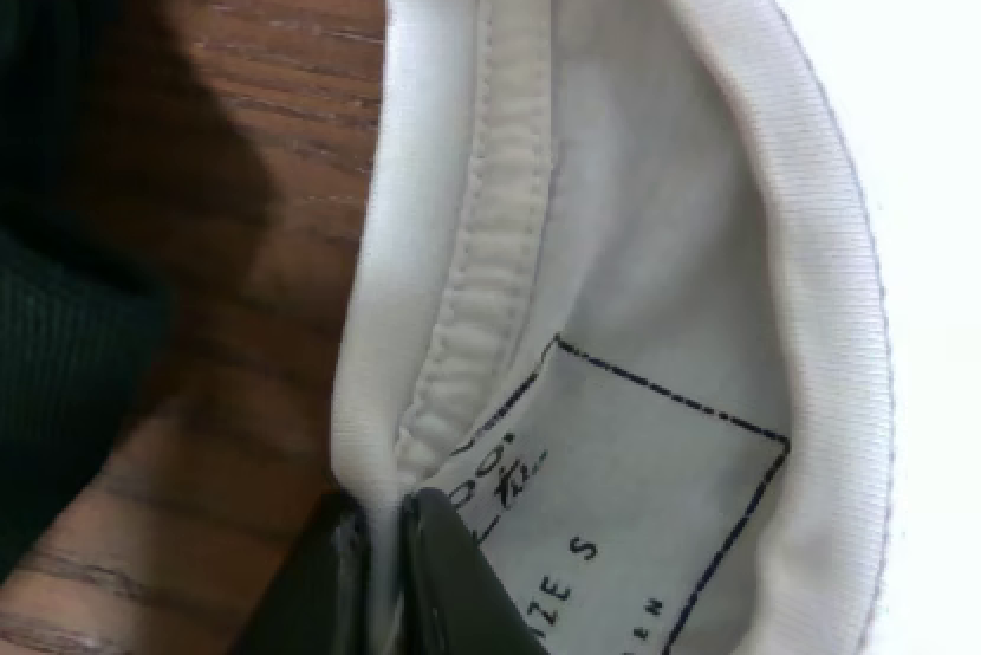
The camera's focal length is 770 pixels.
Which way is the white fabric near (x=837, y=24) from the hand, and how far along each of the hand's axes? Answer in cm. Positive means right and down and forward.
6, -6, 3
